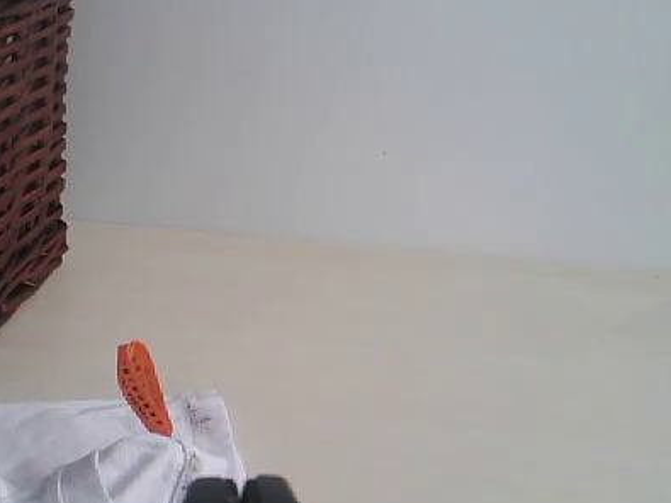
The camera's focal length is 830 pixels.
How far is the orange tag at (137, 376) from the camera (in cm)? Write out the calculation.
Actual span ≈ 4.5 cm
Opposite edges: (127, 343), (155, 432)
Span in the image = √((155 − 127)² + (432 − 343)²) = 93 px
Depth = focal length × actual span ÷ span in the image = 830 × 4.5 ÷ 93 = 40.2 cm
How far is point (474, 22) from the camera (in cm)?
61.5
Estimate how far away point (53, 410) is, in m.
0.440
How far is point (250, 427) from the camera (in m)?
0.462
